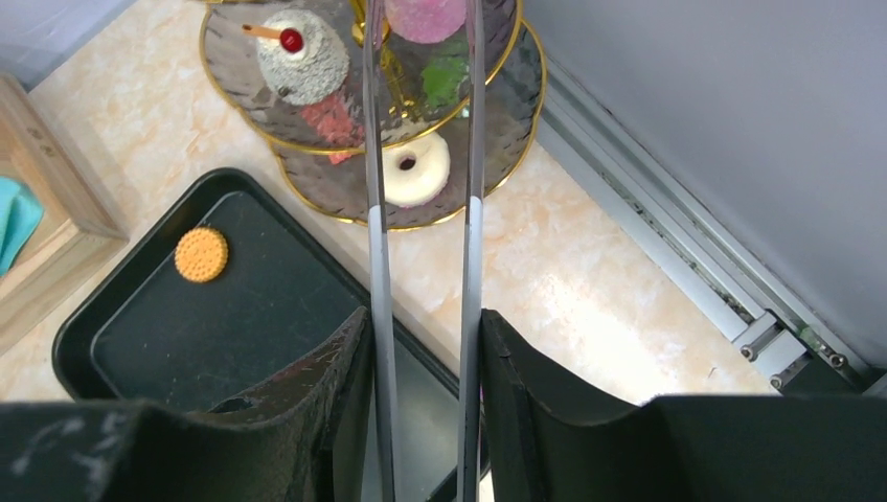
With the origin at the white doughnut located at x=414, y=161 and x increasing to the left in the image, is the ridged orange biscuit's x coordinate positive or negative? positive
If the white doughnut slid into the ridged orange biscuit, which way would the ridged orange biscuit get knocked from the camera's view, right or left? left
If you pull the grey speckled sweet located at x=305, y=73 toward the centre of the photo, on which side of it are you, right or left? right
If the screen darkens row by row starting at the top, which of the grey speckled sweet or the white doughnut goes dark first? the grey speckled sweet
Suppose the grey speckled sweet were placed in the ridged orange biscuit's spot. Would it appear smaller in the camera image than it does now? yes
